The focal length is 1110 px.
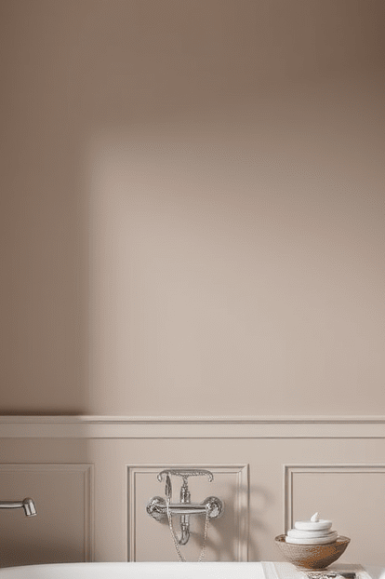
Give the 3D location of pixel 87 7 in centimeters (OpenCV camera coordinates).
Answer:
(-35, -95, 384)

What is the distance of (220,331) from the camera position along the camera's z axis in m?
3.77

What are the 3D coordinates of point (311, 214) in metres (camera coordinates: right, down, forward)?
(0.41, -0.25, 3.77)

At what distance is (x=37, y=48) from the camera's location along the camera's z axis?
383cm

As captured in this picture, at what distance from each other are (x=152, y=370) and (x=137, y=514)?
19.4 inches

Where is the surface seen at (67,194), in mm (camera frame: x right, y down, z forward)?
(-424, -323, 3807)

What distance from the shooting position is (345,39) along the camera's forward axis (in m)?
3.80

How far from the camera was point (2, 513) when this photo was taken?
3739 millimetres

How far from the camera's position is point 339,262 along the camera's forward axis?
12.4 feet

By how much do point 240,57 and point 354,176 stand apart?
561 mm

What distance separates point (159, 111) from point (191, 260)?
0.52 m

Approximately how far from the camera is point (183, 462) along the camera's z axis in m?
3.74

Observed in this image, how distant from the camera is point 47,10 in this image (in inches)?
151

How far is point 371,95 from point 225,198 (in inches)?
23.9

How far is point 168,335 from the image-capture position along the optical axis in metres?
3.78

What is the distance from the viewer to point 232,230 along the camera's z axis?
3780 mm

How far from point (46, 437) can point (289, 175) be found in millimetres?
1209

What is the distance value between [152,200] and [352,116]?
2.41 ft
